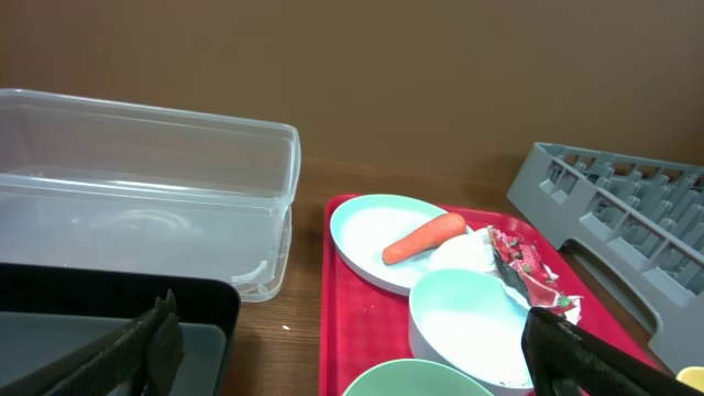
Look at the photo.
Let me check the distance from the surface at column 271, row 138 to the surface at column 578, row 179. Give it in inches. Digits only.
15.9

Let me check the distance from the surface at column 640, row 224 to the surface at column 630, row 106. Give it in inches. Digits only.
12.8

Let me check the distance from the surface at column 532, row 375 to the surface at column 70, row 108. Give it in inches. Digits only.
19.0

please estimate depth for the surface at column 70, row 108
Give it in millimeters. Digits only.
385

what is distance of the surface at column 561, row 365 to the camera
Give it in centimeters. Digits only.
7.8

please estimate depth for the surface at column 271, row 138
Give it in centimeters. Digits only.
42.0

